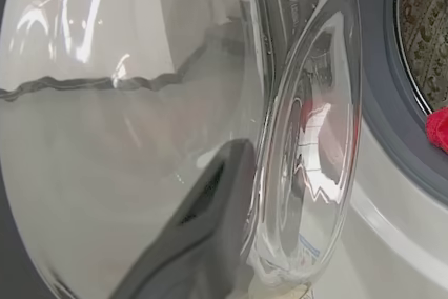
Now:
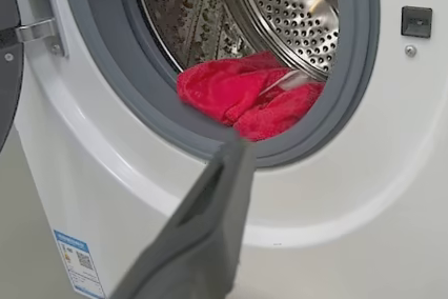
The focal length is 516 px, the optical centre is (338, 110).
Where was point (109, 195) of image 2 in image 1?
[344, 223]
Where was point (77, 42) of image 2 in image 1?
[343, 75]
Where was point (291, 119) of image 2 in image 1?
out of view
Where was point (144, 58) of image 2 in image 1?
[398, 93]
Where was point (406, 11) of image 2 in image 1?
out of view
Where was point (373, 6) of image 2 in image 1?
out of view
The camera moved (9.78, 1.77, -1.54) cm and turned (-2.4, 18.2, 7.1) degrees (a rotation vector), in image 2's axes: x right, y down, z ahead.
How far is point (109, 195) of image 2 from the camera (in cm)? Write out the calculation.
In image 1: (344, 223)
Lens distortion: small
Without the rotation = (344, 223) rotated by (2.4, -18.2, -7.1) degrees = (190, 214)
Shift in x = 190 - 109 = 81 px
Pixels from centre = 190 - 338 = -148 px
Depth = (focal length * move right - pixels from centre * move ahead) / shift = (516 * 9.78 - (-148) * (-1.54)) / 81 = (5046.48 - 227.92) / 81 = 4818.56 / 81 = 59.5 cm
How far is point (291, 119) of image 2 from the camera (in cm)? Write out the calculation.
In image 1: out of view, so can't triangulate
Depth ≈ 50.9 cm
